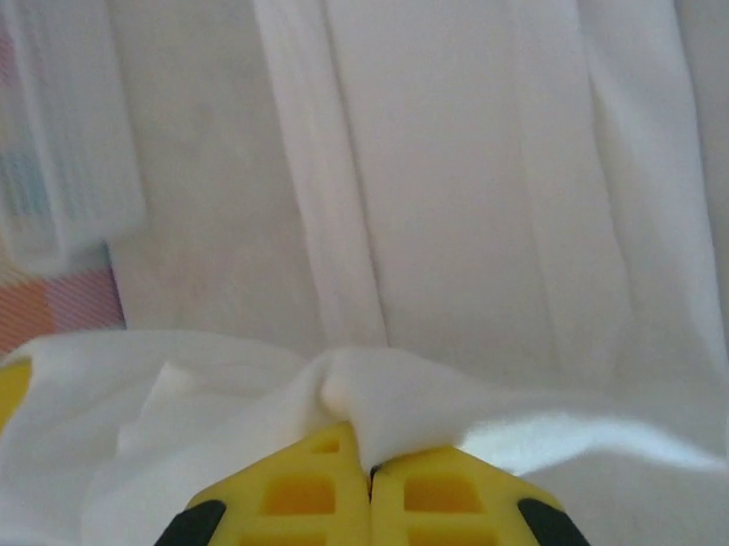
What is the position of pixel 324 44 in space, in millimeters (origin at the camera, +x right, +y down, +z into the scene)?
(-27, -154, 311)

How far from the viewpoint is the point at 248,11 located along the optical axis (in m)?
0.353

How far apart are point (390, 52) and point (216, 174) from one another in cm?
21.6

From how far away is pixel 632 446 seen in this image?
229mm

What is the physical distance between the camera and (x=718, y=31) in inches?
7.05

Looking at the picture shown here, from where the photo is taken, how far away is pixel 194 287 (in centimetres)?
49.8

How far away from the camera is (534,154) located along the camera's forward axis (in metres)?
0.234

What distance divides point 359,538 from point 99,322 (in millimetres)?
745

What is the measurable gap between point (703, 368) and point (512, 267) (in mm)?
97

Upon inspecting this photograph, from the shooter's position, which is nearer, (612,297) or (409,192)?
(612,297)

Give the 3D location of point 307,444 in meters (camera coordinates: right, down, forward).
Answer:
(-0.010, 0.030, 0.080)

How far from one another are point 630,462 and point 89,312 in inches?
27.60

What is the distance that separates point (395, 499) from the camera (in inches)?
2.53

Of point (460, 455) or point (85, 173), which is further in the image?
point (85, 173)

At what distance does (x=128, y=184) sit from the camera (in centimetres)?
50.7

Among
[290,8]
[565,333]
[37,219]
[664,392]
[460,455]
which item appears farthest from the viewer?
[37,219]

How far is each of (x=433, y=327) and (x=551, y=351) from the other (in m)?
0.075

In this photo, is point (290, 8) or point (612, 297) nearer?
point (612, 297)

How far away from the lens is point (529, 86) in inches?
9.02

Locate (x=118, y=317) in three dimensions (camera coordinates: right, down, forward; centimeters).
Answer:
(-37.7, 6.8, 70.6)

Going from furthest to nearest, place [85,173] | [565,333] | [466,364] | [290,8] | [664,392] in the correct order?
1. [85,173]
2. [290,8]
3. [466,364]
4. [565,333]
5. [664,392]

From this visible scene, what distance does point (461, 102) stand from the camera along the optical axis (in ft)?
0.834

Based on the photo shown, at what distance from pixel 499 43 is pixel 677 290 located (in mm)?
146
